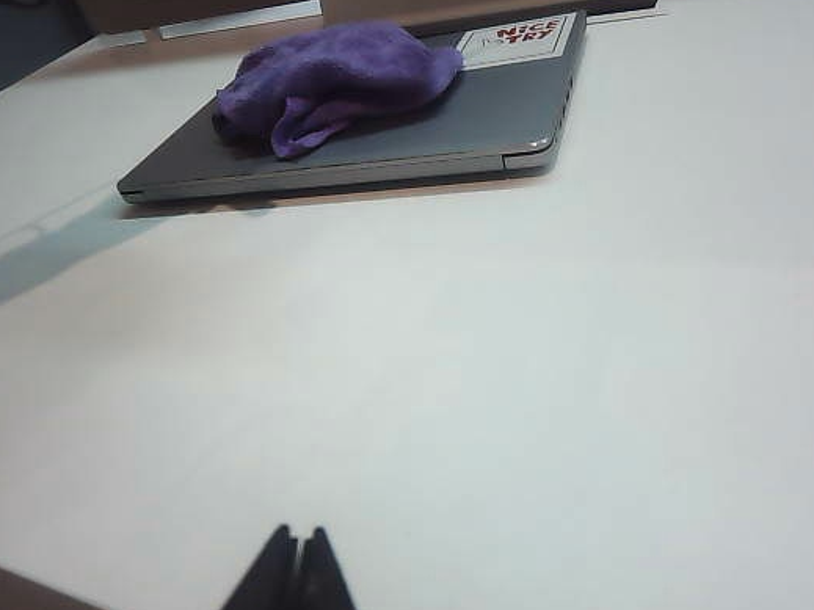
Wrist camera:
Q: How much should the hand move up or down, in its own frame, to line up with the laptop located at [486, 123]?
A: Down: 2.8 in
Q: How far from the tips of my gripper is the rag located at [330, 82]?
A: ~16.7 in
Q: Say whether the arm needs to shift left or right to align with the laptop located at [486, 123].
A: Right
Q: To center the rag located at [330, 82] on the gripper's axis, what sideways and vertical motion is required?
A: Left: 1.0 in, down: 2.3 in
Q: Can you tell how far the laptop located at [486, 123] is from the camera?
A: ~17.9 in
